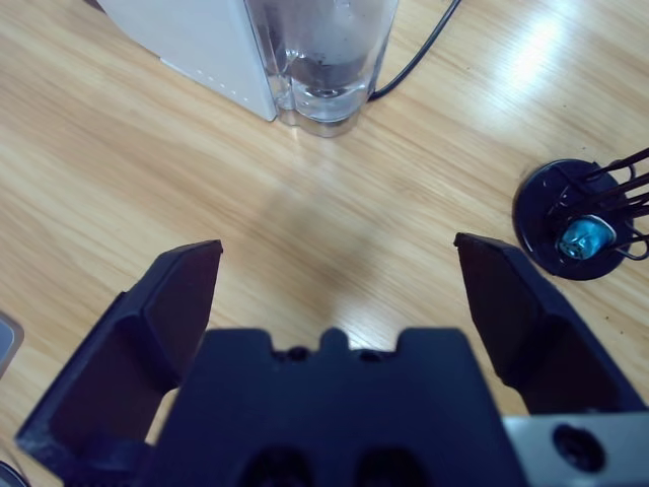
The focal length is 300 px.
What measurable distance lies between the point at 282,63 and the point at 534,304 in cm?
20.8

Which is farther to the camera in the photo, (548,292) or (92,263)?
(92,263)

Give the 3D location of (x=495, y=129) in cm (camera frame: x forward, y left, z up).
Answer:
(28.4, -15.3, 12.2)

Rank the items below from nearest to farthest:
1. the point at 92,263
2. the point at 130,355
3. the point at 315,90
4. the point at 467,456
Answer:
the point at 467,456, the point at 130,355, the point at 315,90, the point at 92,263

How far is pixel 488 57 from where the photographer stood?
0.292 m

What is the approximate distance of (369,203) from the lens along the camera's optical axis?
272 mm

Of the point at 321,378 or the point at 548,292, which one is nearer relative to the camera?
the point at 321,378

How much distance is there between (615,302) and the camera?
10.57 inches

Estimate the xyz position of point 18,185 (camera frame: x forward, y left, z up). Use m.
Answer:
(0.265, 0.287, 0.067)

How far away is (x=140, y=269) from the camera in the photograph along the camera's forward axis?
0.851 ft

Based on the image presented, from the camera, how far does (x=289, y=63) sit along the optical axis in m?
0.198

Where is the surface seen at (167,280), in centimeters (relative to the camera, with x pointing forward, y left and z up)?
(8.2, 4.5, -0.6)

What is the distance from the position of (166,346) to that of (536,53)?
0.399 meters

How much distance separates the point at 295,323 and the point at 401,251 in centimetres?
11.2

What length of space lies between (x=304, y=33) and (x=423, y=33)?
18.8 centimetres

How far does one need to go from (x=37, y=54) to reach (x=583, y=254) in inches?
20.99

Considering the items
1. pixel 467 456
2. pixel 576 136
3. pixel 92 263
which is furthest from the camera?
pixel 576 136

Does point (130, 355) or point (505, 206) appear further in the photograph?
point (505, 206)

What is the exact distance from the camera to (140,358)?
0.246 feet

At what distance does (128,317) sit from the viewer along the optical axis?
0.228 ft

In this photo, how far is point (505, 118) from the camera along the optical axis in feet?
0.937

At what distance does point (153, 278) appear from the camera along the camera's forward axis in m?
0.082

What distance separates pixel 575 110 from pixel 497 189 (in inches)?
4.65
